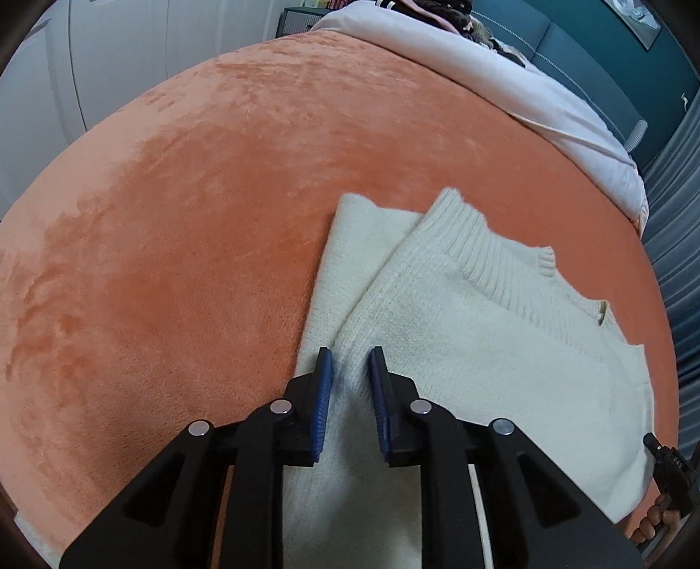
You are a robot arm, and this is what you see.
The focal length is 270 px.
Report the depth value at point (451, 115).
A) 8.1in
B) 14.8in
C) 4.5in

B) 14.8in

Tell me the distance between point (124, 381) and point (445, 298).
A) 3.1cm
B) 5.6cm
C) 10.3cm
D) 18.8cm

D) 18.8cm

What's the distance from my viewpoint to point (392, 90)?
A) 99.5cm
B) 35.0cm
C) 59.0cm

B) 35.0cm

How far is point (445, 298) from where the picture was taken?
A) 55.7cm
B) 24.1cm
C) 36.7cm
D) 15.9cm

D) 15.9cm

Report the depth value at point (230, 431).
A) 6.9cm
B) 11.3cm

A) 6.9cm

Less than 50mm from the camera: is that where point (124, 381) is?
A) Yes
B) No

B) No

